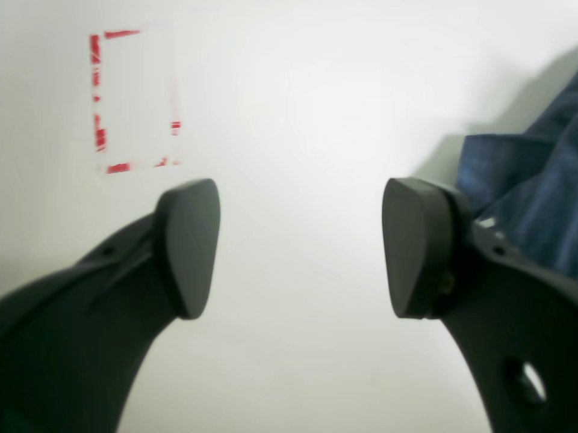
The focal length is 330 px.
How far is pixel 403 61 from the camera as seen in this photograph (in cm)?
31.1

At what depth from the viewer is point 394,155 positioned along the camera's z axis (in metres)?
0.289

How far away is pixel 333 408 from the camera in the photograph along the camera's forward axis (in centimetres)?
24.7

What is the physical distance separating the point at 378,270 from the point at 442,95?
17.3 centimetres

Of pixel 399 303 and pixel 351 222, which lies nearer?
pixel 399 303

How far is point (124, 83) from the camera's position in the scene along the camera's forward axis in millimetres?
361

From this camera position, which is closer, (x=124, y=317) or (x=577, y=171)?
(x=124, y=317)

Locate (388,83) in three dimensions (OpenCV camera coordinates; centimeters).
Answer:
(9.6, -12.7, 30.8)

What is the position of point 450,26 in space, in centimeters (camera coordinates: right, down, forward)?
(15.9, -18.8, 31.2)

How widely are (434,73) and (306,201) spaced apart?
0.172m

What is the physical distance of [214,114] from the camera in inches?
13.19

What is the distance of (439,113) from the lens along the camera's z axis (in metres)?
0.291

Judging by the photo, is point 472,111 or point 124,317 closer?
point 124,317

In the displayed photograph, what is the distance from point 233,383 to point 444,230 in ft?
0.816

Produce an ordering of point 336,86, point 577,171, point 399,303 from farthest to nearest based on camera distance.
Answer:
point 336,86 → point 577,171 → point 399,303

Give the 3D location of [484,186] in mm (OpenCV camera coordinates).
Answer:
(163, -25, 262)

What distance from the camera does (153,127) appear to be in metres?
0.342

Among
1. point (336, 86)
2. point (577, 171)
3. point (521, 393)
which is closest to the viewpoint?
point (521, 393)

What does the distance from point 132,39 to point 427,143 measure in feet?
1.102

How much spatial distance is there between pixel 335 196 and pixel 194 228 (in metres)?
0.209

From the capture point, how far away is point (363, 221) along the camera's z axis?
0.916 feet

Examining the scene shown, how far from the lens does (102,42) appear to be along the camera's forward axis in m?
0.380

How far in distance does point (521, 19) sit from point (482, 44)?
47 mm
